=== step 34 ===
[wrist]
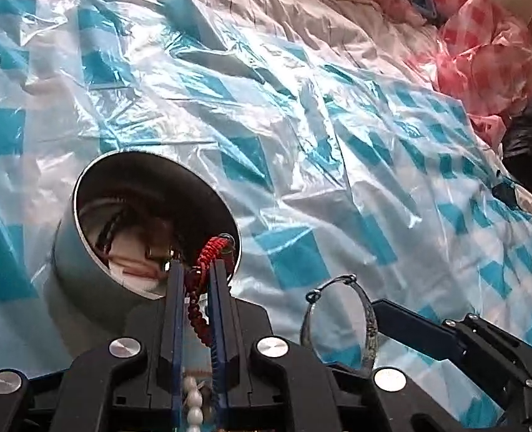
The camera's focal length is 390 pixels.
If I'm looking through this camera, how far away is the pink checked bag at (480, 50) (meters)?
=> Approx. 1.026 metres.
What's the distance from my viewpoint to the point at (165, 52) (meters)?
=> Approx. 0.413 metres.
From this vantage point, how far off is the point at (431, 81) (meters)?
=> Approx. 0.964 metres.
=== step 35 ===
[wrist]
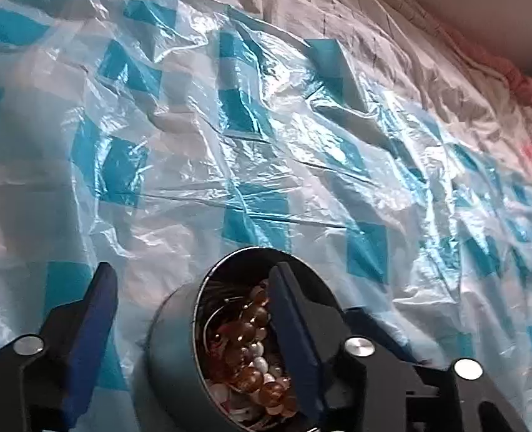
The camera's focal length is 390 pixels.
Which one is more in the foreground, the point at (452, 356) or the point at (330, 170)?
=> The point at (452, 356).
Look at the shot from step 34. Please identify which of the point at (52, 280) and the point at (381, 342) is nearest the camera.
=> The point at (52, 280).
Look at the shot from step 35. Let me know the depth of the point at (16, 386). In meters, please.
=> Approx. 0.057 metres.
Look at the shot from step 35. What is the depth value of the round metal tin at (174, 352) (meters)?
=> Approx. 0.158 metres.
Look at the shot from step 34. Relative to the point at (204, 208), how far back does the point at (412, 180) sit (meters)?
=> Approx. 0.238 metres.
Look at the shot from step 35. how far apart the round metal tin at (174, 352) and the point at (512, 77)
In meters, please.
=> Approx. 1.365 metres.
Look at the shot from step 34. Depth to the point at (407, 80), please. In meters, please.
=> Approx. 0.893 metres.
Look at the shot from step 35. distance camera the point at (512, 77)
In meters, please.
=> Approx. 1.054 metres.
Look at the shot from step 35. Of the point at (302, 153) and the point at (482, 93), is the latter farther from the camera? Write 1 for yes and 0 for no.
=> 1
